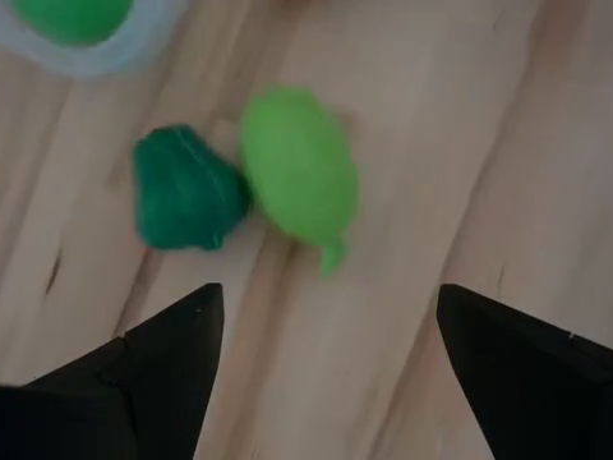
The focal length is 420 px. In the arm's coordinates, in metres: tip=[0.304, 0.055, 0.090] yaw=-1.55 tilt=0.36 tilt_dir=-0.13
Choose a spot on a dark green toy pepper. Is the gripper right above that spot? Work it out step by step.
Dark green toy pepper: pixel (193, 198)
Where the gripper would land: (304, 273)
Error right in the image ≈ -0.048 m
Error up in the image ≈ 0.034 m
Image right, in the arm's axes = (cos(yaw), sin(yaw)) = (cos(-1.55), sin(-1.55)) = (0.021, -1.000)
Image up, in the arm's axes = (-sin(yaw), cos(yaw)) = (1.000, 0.021)
Move = error right * image right + error up * image up = -0.048 * (0.021, -1.000) + 0.034 * (1.000, 0.021) = (0.033, 0.049) m
Goal = tip + move = (0.304, 0.055) + (0.033, 0.049) = (0.337, 0.104) m
Length of the move = sqrt(0.033^2 + 0.049^2) = 0.059 m
Lined up (within 0.02 m)? 0.059 >= 0.02, so no
